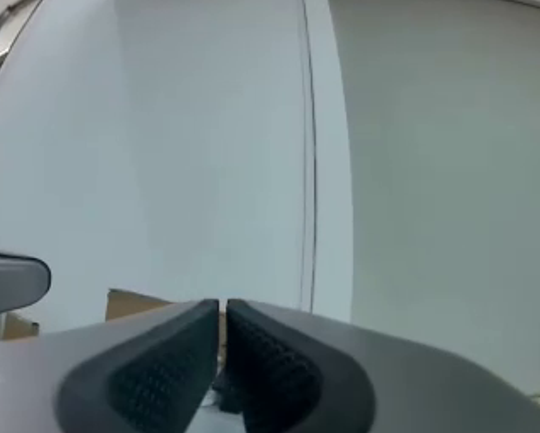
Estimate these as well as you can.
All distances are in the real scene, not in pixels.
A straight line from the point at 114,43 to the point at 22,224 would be 102 cm long.
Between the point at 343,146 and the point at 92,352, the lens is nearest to the point at 92,352.
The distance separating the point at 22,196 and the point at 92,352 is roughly 136 cm.
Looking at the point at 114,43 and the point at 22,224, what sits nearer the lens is the point at 22,224.
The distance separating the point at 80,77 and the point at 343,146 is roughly 129 cm.
